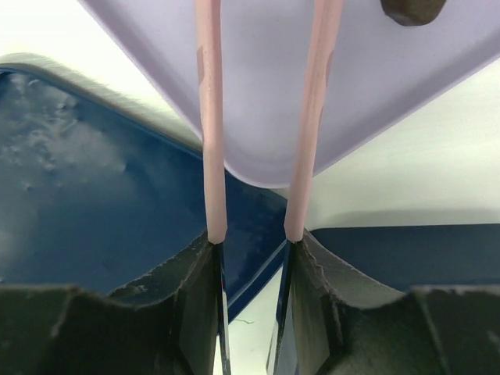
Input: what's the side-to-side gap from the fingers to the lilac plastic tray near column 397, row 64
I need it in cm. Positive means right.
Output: 7
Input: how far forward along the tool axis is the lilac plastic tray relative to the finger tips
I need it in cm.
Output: 7
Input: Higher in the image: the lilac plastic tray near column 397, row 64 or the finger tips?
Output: the lilac plastic tray near column 397, row 64
